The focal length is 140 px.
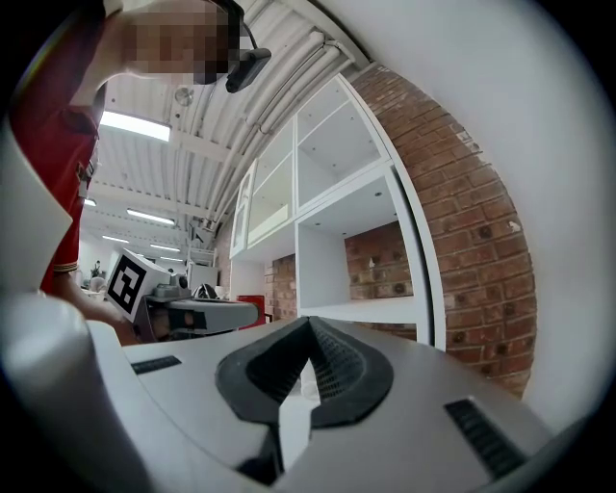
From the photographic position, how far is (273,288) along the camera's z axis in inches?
41.23

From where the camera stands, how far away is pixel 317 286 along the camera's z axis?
0.403 meters

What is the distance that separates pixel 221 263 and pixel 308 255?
2867 mm

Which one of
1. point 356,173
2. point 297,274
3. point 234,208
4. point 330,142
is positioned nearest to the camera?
point 356,173

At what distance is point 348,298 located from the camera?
491 mm

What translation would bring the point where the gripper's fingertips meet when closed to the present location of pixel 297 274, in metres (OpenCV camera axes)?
(-0.022, 0.027, 0.270)

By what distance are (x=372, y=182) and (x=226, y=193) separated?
7.852ft

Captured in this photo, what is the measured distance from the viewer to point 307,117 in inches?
24.86

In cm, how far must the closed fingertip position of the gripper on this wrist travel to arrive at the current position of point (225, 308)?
9.3

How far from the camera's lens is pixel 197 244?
3502 mm

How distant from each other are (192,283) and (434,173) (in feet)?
10.757

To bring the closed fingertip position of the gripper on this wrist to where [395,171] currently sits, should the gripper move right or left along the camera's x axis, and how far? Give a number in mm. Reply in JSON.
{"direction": "right", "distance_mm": 170}

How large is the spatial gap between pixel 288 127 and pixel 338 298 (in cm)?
89.0

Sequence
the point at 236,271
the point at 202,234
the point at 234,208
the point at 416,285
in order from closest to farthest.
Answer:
the point at 416,285
the point at 236,271
the point at 234,208
the point at 202,234

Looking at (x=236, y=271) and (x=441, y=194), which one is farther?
(x=236, y=271)

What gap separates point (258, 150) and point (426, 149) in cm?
168.4

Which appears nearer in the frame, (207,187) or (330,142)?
(330,142)

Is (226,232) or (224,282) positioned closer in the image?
(224,282)

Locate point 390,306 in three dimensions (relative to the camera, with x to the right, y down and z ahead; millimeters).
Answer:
(166, 127, 261)

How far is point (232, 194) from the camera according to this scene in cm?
211.0

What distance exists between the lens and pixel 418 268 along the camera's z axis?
0.577ft

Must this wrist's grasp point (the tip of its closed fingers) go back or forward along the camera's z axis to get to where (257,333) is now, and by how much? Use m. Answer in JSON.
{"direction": "back", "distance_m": 0.028}

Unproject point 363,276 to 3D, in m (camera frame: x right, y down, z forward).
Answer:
(0.220, 0.131, 0.561)

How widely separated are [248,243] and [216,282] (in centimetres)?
249.3

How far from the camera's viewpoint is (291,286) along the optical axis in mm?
898

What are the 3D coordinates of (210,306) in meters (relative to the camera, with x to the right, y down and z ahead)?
(-0.105, 0.067, 0.131)

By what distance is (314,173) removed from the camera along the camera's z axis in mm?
531
